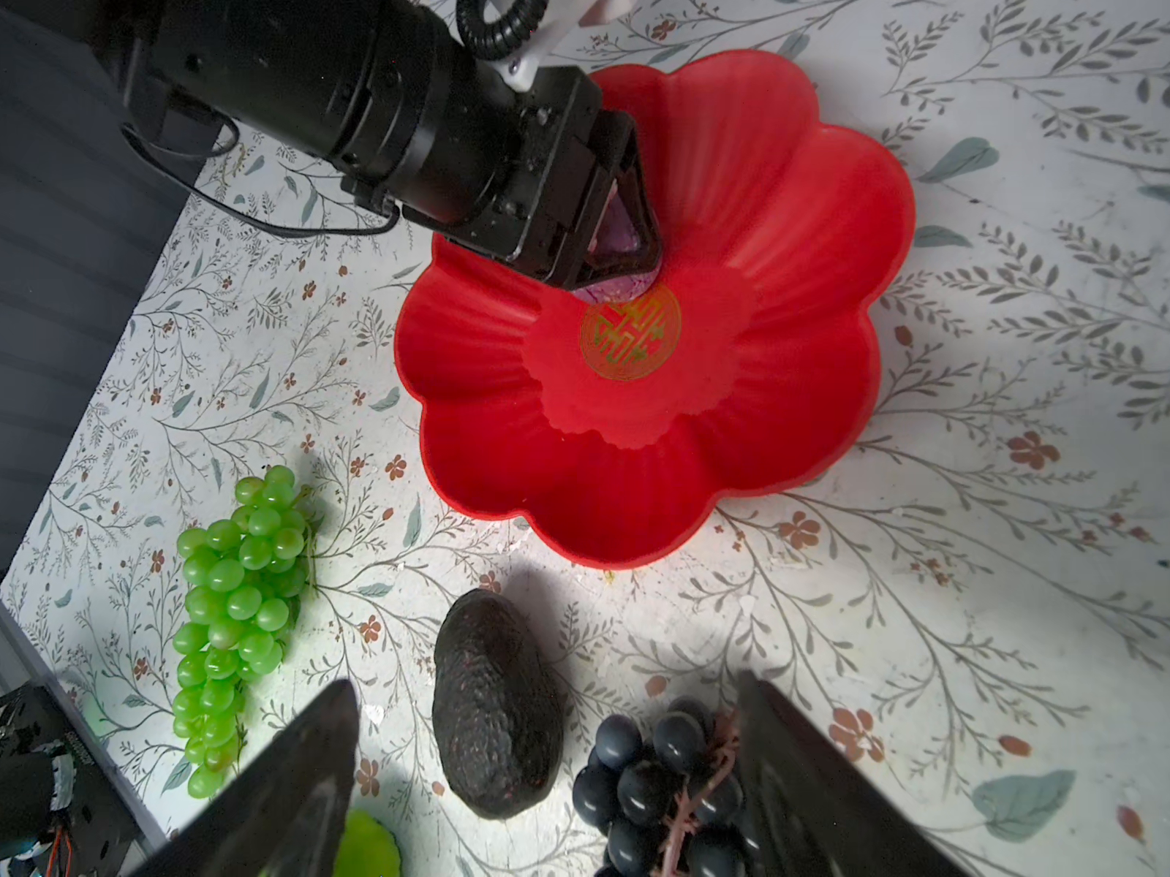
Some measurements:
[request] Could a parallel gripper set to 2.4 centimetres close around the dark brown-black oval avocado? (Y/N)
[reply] N
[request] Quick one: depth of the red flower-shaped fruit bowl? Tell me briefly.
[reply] The red flower-shaped fruit bowl sits 27.6 centimetres from the camera.
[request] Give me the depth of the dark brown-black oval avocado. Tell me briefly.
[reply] The estimated depth of the dark brown-black oval avocado from the camera is 20.7 centimetres.
